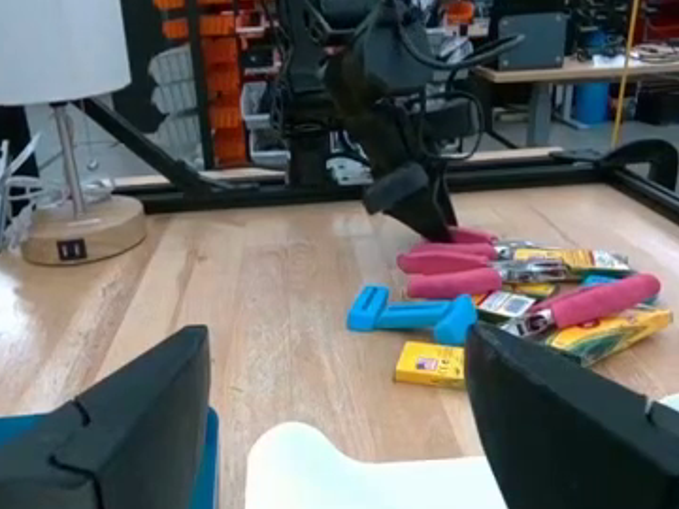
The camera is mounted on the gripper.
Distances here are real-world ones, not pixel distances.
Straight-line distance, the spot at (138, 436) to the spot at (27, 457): 0.5 inches.
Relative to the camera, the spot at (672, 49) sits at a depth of 97.5 inches.
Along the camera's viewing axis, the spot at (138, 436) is 2.6 inches out.
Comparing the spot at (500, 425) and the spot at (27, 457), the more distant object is the spot at (500, 425).
